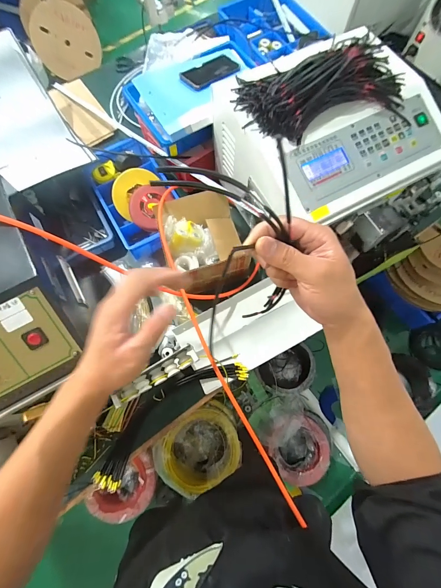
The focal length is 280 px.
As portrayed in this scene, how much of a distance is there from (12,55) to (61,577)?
201.2cm

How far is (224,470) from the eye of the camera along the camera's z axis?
3.832 ft

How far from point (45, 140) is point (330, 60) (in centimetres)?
80.8

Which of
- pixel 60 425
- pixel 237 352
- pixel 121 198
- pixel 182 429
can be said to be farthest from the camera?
pixel 182 429

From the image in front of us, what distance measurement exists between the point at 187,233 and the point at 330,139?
1.209 feet

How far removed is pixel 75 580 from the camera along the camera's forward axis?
1.26 metres

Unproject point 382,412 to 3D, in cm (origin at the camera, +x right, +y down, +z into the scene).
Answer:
(18.1, 13.3, 31.6)

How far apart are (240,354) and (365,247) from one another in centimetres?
39.0

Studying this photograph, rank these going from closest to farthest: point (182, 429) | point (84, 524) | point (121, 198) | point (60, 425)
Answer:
point (60, 425) → point (121, 198) → point (182, 429) → point (84, 524)

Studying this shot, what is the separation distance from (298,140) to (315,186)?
99mm

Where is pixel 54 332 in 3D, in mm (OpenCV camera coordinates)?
(-256, 59, 435)

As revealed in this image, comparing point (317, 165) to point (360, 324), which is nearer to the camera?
point (360, 324)

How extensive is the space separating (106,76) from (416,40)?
114.3cm

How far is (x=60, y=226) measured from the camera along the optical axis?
2.825 feet

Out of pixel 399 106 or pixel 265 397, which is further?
pixel 265 397

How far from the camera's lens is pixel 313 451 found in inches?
48.80

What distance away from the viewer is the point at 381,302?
4.569 ft

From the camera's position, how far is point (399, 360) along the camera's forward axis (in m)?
1.43

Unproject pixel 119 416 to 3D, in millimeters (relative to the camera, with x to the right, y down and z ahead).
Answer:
(-240, 290, 669)

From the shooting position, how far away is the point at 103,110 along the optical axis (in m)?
1.03

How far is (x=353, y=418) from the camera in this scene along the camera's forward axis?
13.47 inches

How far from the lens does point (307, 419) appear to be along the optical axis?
126.5cm

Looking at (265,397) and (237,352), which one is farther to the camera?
(265,397)
